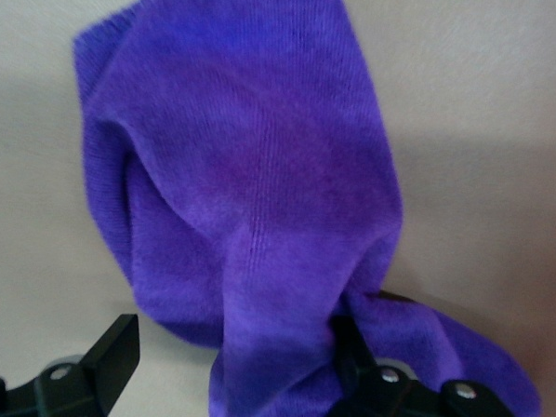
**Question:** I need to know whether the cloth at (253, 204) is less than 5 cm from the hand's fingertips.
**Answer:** nope

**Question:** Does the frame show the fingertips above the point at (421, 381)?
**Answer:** yep

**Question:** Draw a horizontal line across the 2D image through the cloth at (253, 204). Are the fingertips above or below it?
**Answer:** below

